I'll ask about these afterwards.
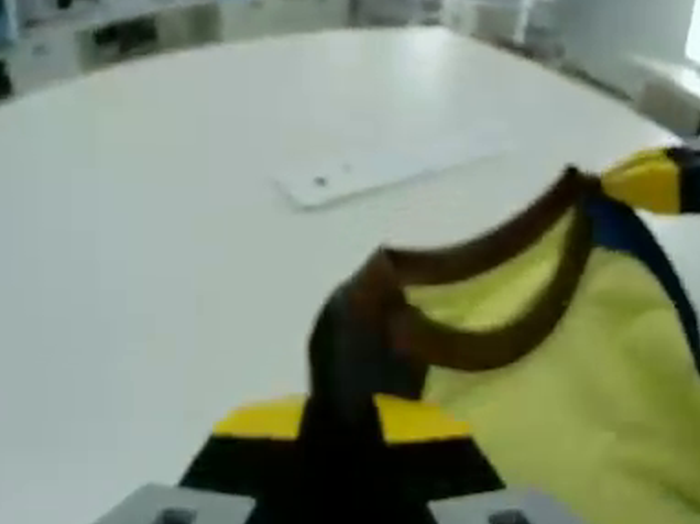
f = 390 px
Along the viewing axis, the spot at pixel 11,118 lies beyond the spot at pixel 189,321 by 8.5in.
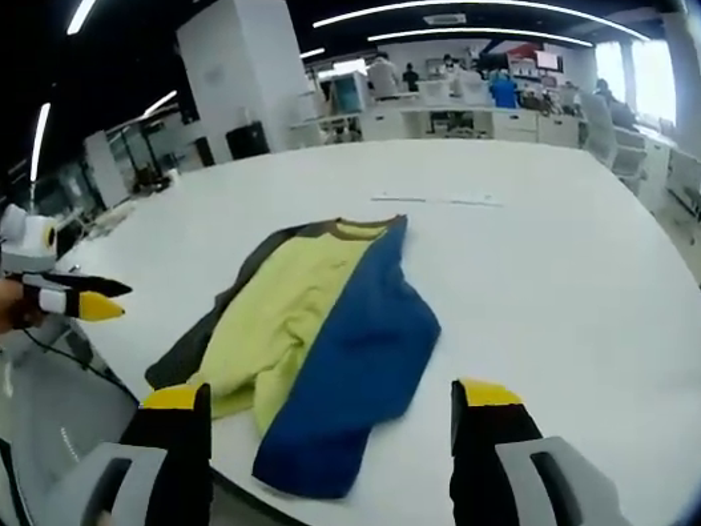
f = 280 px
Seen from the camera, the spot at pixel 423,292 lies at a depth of 13.9in.
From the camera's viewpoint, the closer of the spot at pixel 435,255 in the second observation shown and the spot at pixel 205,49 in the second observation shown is the spot at pixel 435,255 in the second observation shown.
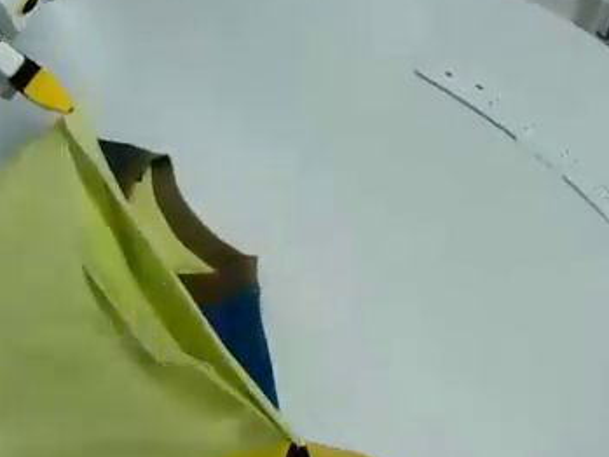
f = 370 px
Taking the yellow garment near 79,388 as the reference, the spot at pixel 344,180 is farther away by 3.8in.
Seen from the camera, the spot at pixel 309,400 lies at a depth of 6.6in.
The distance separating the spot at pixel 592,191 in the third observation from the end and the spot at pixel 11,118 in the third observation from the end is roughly 29.4in.
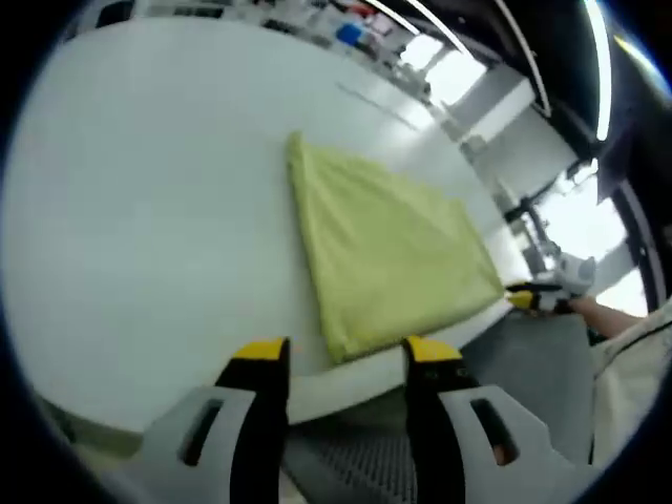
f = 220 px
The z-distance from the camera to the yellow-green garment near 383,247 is 8.5in.
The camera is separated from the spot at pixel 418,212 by 11.6in.
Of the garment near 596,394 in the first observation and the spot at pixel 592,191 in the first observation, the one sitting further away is the spot at pixel 592,191 in the first observation.
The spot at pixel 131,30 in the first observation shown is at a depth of 127.5in.
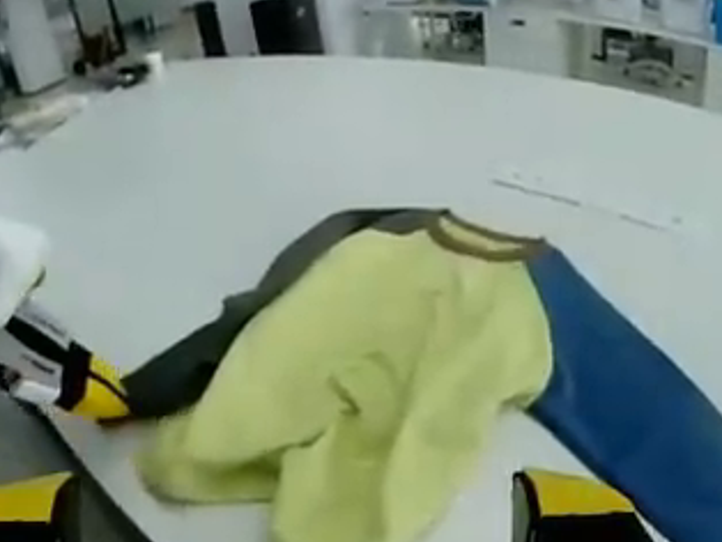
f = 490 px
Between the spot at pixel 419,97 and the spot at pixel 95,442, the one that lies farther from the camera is the spot at pixel 419,97.
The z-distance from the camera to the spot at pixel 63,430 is 13.9in.
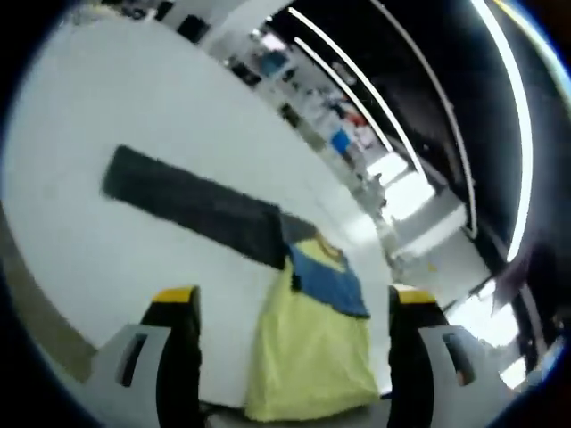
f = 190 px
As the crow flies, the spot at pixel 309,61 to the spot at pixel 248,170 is 265.4in.
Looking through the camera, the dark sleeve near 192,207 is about 9.2in away.
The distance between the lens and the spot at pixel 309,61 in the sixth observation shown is 195.9in.
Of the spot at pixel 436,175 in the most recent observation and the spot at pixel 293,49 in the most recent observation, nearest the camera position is the spot at pixel 436,175 in the most recent observation.
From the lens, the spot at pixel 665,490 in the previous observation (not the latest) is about 10.5in away.
